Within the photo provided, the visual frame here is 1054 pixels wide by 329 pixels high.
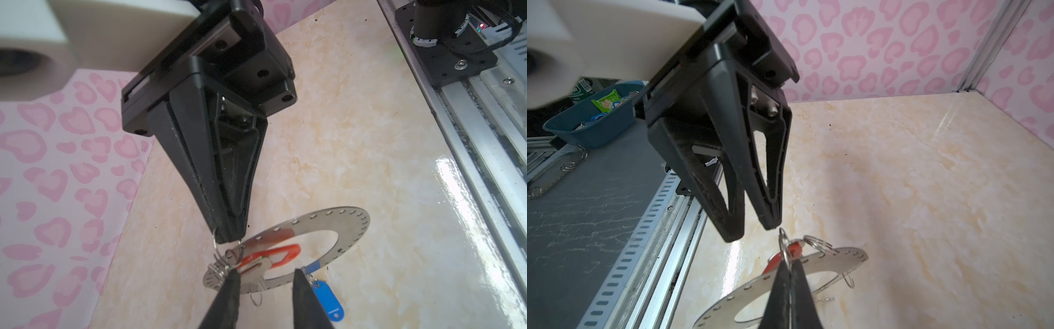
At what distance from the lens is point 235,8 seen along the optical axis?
0.280 ft

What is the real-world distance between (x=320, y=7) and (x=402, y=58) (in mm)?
357

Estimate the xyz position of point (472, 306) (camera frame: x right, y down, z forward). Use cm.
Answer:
(19.9, 12.7, 18.8)

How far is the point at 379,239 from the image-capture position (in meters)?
0.25

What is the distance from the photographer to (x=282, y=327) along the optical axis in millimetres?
256

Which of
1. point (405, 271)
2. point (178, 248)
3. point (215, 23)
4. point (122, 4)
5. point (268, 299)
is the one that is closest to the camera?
point (122, 4)

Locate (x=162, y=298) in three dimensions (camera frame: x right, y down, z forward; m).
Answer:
(-0.190, 0.237, 0.371)

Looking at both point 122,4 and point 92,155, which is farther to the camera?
point 92,155

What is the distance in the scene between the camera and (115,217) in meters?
0.56

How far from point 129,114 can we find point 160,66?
3.6cm

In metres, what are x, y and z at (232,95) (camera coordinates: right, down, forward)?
(-0.017, -0.036, 0.112)

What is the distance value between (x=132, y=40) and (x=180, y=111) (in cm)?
3.4

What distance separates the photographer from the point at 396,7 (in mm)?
402

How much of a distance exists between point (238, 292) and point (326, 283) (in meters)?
0.21

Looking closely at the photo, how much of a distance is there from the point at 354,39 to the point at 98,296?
0.82 m

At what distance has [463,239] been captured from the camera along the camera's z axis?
0.692 ft

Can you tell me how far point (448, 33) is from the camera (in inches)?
11.58

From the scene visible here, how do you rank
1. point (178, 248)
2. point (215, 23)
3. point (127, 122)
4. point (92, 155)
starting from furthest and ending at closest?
point (92, 155)
point (178, 248)
point (127, 122)
point (215, 23)

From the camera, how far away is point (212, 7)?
91mm

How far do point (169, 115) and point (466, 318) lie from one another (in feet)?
0.99

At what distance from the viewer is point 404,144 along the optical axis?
11.10 inches

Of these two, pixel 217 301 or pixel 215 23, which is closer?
pixel 217 301

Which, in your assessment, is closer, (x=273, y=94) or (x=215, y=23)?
(x=215, y=23)
